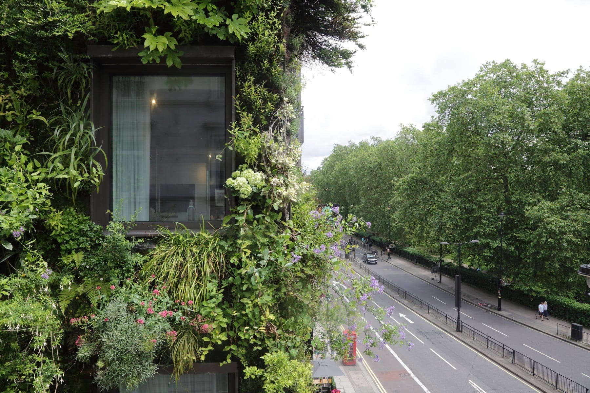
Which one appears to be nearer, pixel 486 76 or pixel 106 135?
pixel 106 135

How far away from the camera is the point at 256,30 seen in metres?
3.92

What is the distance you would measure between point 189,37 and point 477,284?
116 ft

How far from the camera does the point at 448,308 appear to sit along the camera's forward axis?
90.4 feet

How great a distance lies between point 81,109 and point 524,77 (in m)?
30.7

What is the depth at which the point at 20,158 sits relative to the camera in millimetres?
3682

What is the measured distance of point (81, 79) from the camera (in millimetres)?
3965

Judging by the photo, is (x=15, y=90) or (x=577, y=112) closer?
(x=15, y=90)

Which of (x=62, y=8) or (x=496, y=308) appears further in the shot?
(x=496, y=308)

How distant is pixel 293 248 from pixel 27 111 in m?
3.21

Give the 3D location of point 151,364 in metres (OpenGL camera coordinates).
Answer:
(-1.36, -1.60, -3.49)

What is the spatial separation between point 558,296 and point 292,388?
1110 inches

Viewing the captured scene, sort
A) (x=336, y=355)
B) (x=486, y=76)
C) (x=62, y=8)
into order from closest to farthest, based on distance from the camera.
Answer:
(x=62, y=8) → (x=336, y=355) → (x=486, y=76)

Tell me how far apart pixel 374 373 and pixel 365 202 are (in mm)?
33417

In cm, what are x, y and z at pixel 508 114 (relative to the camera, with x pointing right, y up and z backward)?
(1481, 571, -2553)

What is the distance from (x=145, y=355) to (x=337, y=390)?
10423 millimetres

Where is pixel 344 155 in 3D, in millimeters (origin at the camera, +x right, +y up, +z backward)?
(10093, 8306, -74438)

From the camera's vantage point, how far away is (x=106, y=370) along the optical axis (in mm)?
3430

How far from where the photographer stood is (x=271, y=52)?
4062 millimetres

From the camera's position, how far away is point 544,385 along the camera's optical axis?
15656 mm

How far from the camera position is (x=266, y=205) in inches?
150

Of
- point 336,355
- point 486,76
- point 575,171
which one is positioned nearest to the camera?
point 336,355

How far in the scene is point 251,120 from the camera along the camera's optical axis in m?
3.97
